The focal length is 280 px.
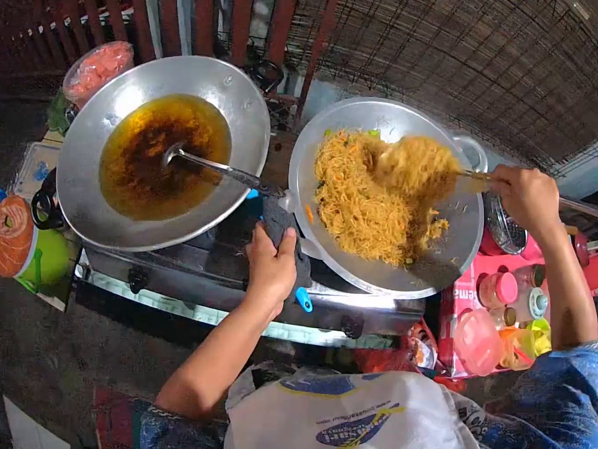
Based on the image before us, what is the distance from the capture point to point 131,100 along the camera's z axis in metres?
0.439

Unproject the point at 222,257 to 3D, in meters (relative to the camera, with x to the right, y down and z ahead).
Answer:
(-0.142, 0.060, 0.489)

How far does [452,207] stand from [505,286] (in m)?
0.316

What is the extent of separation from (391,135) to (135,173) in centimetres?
50.5

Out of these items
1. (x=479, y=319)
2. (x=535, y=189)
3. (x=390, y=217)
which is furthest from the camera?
(x=479, y=319)

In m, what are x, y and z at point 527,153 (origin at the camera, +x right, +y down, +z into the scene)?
(1.362, -0.431, 1.185)

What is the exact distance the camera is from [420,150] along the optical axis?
38.1 centimetres

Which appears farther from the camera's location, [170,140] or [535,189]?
[170,140]

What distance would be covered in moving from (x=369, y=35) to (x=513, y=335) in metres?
1.241

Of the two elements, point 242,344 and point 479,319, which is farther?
point 479,319

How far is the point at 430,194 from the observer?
403 mm

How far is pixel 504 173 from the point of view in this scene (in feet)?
0.917

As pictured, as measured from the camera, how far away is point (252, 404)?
10.10 inches

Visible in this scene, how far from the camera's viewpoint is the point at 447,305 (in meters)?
0.640

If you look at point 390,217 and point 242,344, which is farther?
point 390,217

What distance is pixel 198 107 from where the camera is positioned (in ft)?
1.601

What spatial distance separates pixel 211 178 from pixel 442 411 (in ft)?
1.475

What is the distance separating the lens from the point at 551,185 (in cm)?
23.1

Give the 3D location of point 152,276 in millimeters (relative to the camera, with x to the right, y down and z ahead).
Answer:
(-298, 103, 489)

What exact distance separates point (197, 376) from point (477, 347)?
0.661m

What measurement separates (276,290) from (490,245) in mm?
717

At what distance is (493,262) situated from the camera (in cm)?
71.6

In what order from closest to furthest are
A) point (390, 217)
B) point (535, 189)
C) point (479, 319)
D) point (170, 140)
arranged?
1. point (535, 189)
2. point (390, 217)
3. point (170, 140)
4. point (479, 319)
